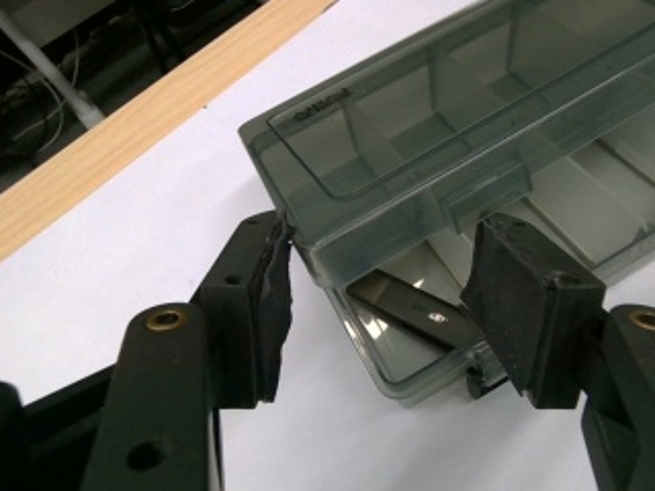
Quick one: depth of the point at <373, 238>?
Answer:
130 millimeters.
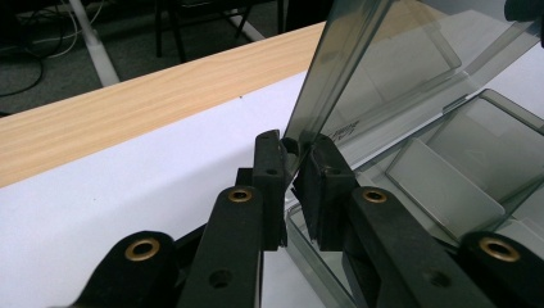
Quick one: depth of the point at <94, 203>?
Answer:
176 millimeters.
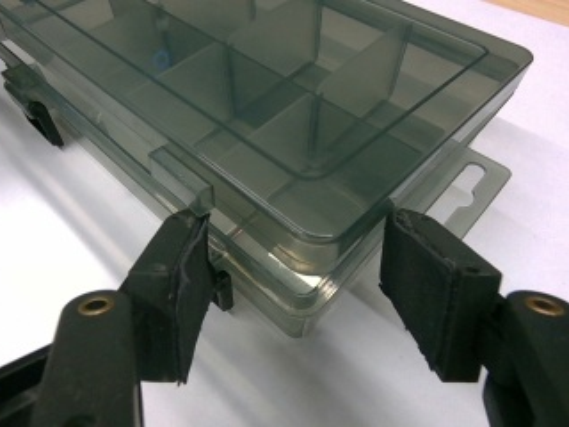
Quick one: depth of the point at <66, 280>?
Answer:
143 millimeters.
